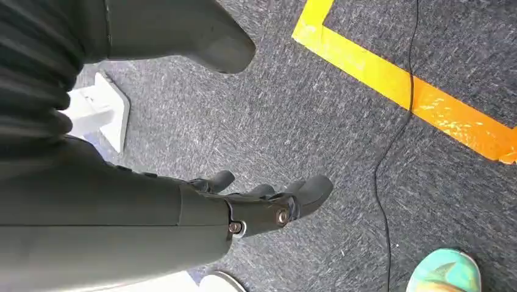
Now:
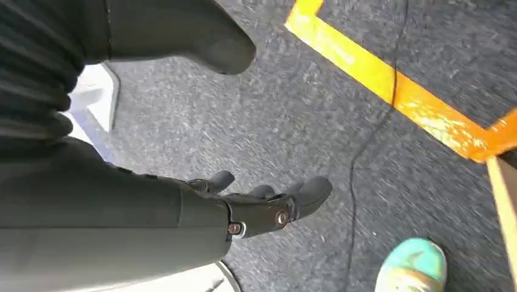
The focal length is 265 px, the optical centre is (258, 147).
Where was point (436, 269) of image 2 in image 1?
[470, 282]
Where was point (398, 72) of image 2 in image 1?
[412, 75]
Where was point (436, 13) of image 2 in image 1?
[447, 12]
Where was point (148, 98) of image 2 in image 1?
[158, 116]
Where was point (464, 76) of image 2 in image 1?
[483, 75]
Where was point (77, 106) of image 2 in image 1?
[90, 127]
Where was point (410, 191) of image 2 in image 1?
[434, 199]
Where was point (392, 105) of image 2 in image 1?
[409, 109]
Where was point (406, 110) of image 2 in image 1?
[423, 113]
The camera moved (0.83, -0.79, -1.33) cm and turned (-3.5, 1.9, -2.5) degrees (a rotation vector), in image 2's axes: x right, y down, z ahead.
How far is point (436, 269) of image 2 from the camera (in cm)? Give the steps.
In image 1: (470, 282)
Lens distortion: small
Corrected for the turn = (470, 282) rotated by (3.5, -1.9, 2.5) degrees = (445, 268)
Shift in x = 445 - 436 = 9 px, too small to triangulate
Depth by eye ≈ 53.6 cm
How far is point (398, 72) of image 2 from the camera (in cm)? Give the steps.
In image 1: (412, 75)
Lens distortion: small
Corrected for the turn = (412, 75) rotated by (3.5, -1.9, 2.5) degrees = (406, 65)
Shift in x = 406 - 398 = 8 px, too small to triangulate
Depth by eye ≈ 51.8 cm
